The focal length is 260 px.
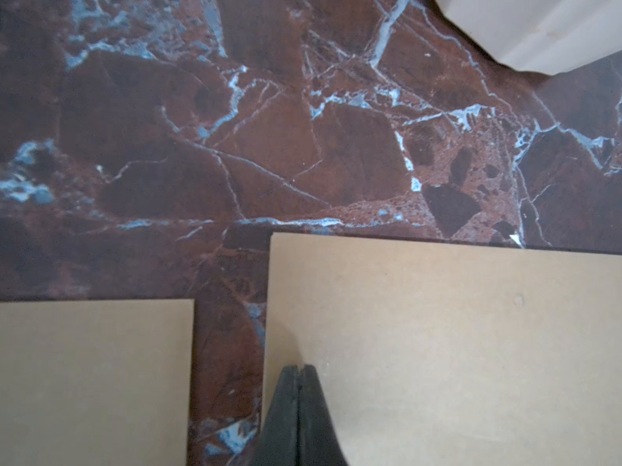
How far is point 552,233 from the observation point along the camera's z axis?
0.14 meters

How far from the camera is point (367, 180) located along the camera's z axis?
0.12m

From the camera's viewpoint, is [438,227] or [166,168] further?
[438,227]

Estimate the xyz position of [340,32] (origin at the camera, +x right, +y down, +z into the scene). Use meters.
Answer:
(0.013, -0.085, 0.118)

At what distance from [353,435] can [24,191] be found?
0.459 feet

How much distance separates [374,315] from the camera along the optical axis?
10.7 cm

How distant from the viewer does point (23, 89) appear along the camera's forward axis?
0.270 feet

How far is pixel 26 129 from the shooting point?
8.2cm

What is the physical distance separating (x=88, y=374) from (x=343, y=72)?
143 mm

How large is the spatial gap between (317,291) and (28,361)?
9.4 centimetres

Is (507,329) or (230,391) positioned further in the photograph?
(507,329)

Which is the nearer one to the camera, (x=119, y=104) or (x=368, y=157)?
(x=119, y=104)

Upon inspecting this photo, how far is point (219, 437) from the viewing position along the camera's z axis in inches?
3.58

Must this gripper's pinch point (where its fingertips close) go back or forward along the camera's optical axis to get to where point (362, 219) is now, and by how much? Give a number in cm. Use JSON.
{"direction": "forward", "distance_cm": 1.9}

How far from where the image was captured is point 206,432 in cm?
9.0

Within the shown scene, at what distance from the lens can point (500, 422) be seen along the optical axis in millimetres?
117

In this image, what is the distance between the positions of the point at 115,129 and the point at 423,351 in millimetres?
143

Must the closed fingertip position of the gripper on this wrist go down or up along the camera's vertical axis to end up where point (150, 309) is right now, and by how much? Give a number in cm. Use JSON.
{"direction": "up", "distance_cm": 2.6}

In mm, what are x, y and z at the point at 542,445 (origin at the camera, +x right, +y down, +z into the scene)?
(103, 89, 123)

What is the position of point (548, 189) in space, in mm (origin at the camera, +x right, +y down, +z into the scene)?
(127, -22, 147)

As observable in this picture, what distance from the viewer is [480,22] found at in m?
0.12

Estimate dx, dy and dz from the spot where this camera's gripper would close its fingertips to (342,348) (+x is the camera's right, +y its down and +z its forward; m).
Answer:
(0.017, -0.008, 0.007)

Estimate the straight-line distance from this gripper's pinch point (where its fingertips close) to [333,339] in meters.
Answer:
0.02

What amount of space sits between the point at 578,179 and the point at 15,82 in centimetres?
25.9

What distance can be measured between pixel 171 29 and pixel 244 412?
138mm
